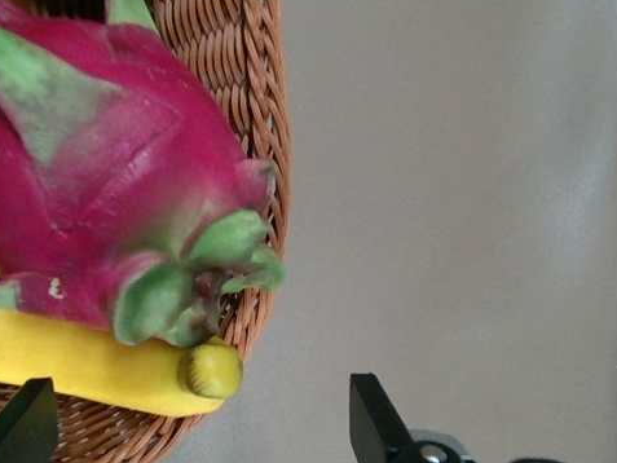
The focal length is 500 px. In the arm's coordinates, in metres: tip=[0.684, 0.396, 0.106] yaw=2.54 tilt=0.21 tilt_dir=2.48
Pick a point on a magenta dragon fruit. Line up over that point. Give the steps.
Magenta dragon fruit: pixel (101, 180)
Spot straight below the gripper: (201, 394)
Offset right in the image ≈ -0.028 m
Offset up in the image ≈ 0.073 m
Image right, in the arm's axes = (cos(yaw), sin(yaw)) = (cos(2.54), sin(2.54)) = (-0.824, 0.566)
Image up, in the arm's axes = (-sin(yaw), cos(yaw)) = (-0.566, -0.824)
Move = offset right × image right + offset up × image up = -0.028 × (-0.824, 0.566) + 0.073 × (-0.566, -0.824) = (-0.018, -0.076) m
Target = tip + move = (0.684, 0.396) + (-0.018, -0.076) = (0.666, 0.320) m
Distance to move = √((-0.018)² + (-0.076)²) = 0.078 m
Lined up to begin with (within 0.02 m)? 0.078 ≥ 0.02, so no
